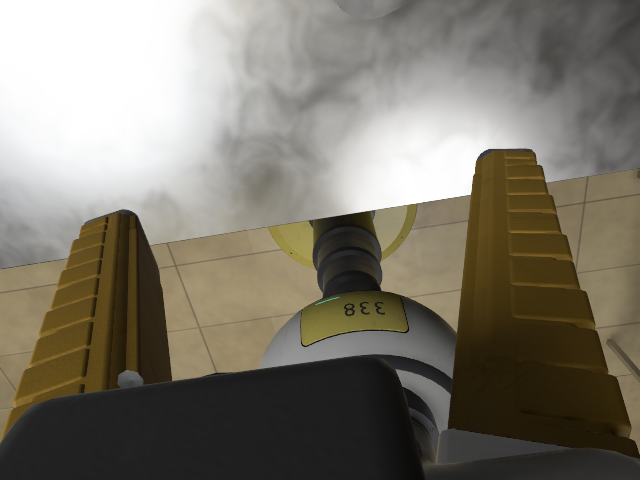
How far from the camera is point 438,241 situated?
165.7 cm

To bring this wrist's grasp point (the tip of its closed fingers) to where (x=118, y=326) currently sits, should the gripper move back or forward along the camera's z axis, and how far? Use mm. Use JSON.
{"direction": "back", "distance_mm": 68}

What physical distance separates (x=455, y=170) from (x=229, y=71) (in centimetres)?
30.9

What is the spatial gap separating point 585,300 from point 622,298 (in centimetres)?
208.3

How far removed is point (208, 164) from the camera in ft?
1.90

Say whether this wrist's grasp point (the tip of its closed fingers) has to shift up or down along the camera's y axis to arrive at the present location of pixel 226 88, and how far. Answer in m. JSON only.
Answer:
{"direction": "up", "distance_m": 0.171}

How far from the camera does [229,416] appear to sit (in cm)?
3.2

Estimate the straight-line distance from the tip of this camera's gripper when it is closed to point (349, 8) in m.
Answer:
0.36

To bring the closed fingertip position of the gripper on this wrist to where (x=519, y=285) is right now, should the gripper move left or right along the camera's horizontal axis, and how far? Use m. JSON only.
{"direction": "right", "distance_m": 0.044}

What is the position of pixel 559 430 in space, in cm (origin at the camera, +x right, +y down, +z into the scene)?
(3.2, 2.6, 6.0)

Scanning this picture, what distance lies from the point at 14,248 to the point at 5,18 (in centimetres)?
30.4

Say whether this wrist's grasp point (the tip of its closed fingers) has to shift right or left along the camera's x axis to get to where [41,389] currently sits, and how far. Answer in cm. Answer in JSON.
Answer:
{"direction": "left", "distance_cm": 4.8}

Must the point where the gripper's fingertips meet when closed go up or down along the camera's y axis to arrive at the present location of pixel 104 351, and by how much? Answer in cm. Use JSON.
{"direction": "down", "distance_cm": 3.3}

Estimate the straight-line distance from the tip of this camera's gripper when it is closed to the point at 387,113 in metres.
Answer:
0.42

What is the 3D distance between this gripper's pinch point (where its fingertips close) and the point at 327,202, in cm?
44.2

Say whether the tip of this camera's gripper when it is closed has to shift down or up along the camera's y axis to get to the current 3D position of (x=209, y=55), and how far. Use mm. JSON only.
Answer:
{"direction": "up", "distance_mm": 203}

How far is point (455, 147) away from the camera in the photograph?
57.4 cm

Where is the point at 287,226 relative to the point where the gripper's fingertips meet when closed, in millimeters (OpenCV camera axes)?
(-91, -30, 1146)

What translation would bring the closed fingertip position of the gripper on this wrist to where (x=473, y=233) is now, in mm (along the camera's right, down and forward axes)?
(43, 8, -56)

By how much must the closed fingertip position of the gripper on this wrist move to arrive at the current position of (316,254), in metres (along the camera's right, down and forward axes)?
(-0.004, 0.044, 0.885)
